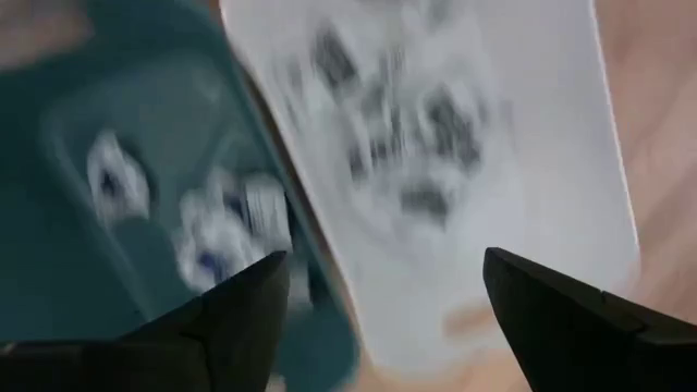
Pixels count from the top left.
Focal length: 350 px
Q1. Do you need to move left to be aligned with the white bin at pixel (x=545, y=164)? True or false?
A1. False

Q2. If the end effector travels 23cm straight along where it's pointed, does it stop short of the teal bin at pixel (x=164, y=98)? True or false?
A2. False

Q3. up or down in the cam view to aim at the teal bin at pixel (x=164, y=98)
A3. Up

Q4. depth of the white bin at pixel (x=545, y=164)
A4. 23.1cm

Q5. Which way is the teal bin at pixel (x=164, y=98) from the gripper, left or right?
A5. Left

